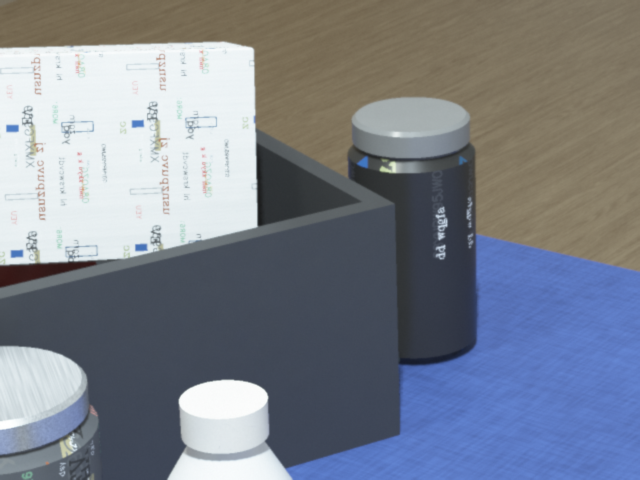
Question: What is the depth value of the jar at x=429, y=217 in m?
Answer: 1.137 meters.

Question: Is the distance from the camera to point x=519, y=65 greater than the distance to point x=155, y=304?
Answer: Yep.

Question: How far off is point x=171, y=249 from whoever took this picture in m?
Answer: 1.008 meters.

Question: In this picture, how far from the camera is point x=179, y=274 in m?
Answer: 1.004 meters.

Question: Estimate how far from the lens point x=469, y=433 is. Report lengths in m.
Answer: 1.095 meters.

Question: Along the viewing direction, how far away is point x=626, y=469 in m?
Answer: 1.055 meters.

